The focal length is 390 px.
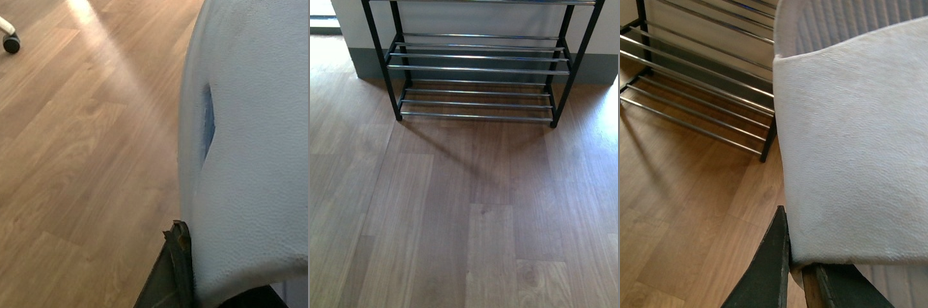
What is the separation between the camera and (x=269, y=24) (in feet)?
0.277

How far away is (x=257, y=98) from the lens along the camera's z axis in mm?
74

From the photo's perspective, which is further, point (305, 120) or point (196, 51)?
point (196, 51)

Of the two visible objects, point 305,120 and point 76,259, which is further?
point 76,259

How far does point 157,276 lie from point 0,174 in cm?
83.3

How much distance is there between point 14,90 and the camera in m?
1.034

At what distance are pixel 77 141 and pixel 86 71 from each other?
251 millimetres

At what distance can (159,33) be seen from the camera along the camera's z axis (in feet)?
3.408

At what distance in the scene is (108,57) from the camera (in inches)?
40.26

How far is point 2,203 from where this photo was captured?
0.779 meters

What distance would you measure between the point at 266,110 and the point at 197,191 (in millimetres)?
23

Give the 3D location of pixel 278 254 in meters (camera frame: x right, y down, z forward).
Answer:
(0.020, 0.016, 0.061)

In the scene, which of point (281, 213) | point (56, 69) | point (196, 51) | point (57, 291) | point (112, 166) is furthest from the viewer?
point (56, 69)

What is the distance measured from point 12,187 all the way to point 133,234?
0.307 metres

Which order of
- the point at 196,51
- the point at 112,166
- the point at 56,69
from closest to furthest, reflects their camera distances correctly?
the point at 196,51
the point at 112,166
the point at 56,69

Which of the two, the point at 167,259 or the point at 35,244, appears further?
the point at 35,244

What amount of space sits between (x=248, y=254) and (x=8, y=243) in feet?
2.366

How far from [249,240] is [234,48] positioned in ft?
0.150

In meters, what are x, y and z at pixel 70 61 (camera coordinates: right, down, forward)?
(-0.228, -0.255, 1.060)

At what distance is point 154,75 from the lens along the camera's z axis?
918mm

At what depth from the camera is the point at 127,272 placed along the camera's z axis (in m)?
0.609

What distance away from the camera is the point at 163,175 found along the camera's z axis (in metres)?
0.714

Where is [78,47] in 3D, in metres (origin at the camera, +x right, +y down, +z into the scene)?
(-0.214, -0.303, 1.098)
